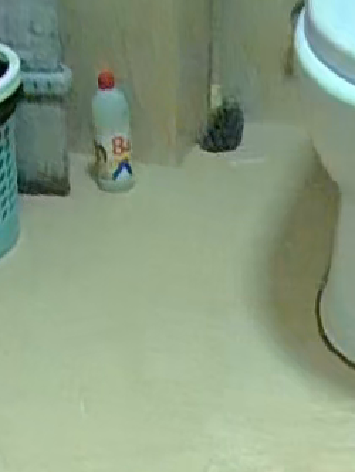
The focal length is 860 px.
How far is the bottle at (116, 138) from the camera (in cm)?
140.0
